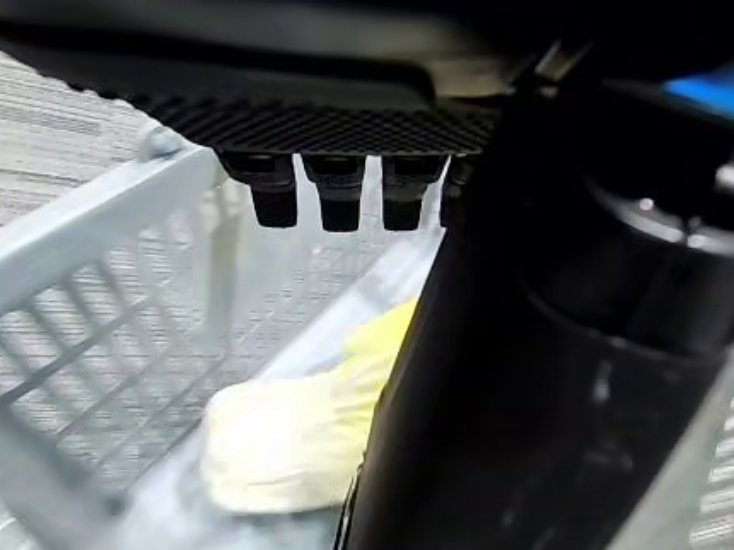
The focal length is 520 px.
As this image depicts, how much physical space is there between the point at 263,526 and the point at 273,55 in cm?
29.7

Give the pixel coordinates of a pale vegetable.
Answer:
(280, 441)

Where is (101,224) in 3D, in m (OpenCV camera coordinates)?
(-0.098, -0.018, 0.196)

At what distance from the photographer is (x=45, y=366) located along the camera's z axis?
207 mm

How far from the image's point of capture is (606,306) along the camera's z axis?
4.4 cm

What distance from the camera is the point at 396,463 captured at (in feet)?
0.20

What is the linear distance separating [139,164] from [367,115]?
16.5 centimetres

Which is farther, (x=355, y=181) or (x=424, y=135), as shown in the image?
(x=355, y=181)

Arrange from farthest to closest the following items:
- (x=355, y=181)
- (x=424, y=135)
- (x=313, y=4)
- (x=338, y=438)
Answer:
(x=338, y=438), (x=355, y=181), (x=424, y=135), (x=313, y=4)

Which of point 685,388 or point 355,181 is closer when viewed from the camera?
point 685,388

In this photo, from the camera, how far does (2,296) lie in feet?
0.59

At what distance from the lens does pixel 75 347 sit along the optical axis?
0.21 meters

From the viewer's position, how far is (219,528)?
0.29m

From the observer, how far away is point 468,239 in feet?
0.17

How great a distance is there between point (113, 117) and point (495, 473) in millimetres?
1007

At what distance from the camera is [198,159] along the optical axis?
0.704 feet

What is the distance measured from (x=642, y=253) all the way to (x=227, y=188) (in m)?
0.21

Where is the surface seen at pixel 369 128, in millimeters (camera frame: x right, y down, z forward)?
(0, -19, 70)
